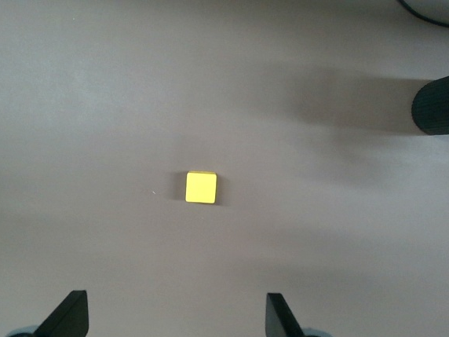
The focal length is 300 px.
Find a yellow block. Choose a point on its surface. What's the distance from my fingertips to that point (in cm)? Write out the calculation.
Where the fingertips would meet: pixel (179, 300), depth ≈ 16.4 cm
Yellow block: pixel (202, 182), depth ≈ 51.3 cm
Forward = object depth − fingertip depth = 51.3 − 16.4 = 34.9 cm
Right of the fingertips ≈ 1.5 cm
Down from the fingertips ≈ -7.2 cm
Total distance = √(forward² + right² + down²) = √(34.9² + 1.5² + (-7.2)²) = 35.7 cm
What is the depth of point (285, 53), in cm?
53.0
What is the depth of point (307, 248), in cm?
57.7
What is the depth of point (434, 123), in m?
0.488
